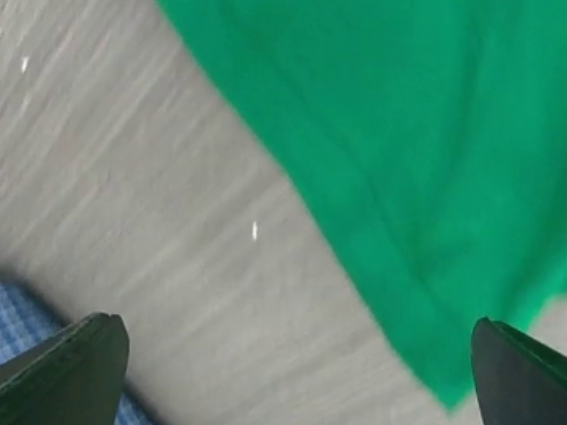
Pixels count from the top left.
<question>How far in the gripper's pointing direction does the cloth at x=526, y=79 lie beyond the fingertips?</question>
<answer>Approx. 6.3 cm</answer>
<question>Lateral offset, tool tip to the cloth at x=526, y=79?</question>
<answer>Right by 6.2 cm</answer>
